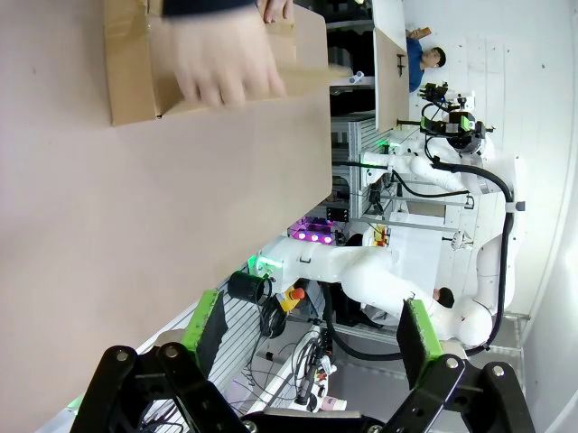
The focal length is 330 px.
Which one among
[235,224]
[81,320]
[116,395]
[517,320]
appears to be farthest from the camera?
[517,320]

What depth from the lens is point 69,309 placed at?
1.178ft

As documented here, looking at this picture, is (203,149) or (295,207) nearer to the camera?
(203,149)

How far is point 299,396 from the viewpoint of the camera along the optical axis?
3.772 ft

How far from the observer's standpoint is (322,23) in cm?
89.1

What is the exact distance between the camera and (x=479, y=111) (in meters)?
2.68

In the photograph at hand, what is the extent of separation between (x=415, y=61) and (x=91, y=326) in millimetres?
3059

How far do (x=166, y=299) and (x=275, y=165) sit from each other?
16.08 inches

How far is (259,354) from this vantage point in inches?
44.94

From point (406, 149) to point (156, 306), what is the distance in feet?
7.02

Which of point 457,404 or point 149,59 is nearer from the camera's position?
point 457,404

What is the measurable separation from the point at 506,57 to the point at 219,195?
10.435 feet

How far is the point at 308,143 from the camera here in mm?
915

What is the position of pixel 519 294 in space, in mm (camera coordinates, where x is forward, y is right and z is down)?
(3033, 2633, 837)

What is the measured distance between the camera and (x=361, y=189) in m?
1.93

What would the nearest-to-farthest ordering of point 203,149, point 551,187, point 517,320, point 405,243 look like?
1. point 203,149
2. point 405,243
3. point 551,187
4. point 517,320

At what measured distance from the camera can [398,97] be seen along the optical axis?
2005mm

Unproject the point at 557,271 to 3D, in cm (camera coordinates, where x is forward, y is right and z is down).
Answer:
(256.7, 279.4, 52.8)

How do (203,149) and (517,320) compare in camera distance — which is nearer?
(203,149)

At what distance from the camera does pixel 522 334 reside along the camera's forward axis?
3.04m

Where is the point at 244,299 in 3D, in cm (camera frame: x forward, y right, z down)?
(90.1, -12.6, 21.9)

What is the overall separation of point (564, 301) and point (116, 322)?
3.53 m

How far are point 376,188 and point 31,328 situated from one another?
2.08 metres
